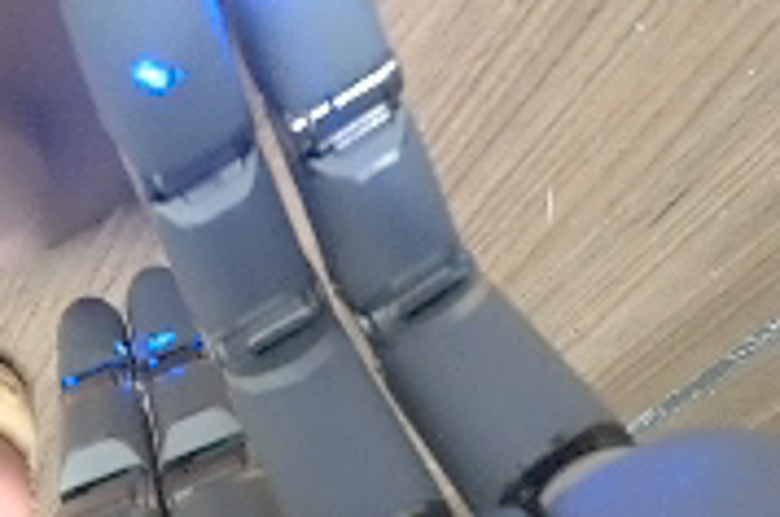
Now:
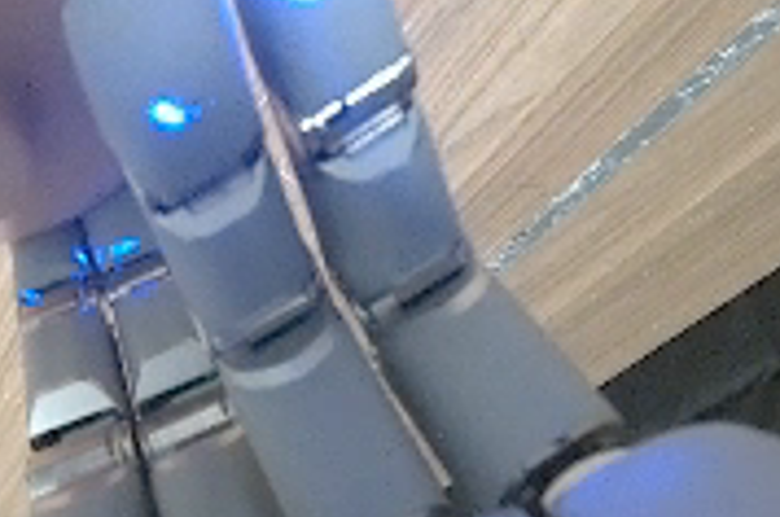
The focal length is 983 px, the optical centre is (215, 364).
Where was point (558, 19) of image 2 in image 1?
[615, 315]
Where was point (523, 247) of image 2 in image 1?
hidden
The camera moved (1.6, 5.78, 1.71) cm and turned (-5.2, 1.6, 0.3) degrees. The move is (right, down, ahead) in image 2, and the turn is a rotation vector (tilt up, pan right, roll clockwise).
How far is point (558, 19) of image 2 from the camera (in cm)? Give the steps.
Match in image 1: (615, 315)
Lens distortion: small, but non-square pixels can throw off triangulation
Depth by eye ≈ 32.7 cm
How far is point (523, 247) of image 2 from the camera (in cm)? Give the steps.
Match in image 1: hidden, so can't triangulate
Depth by eye ≈ 46.9 cm
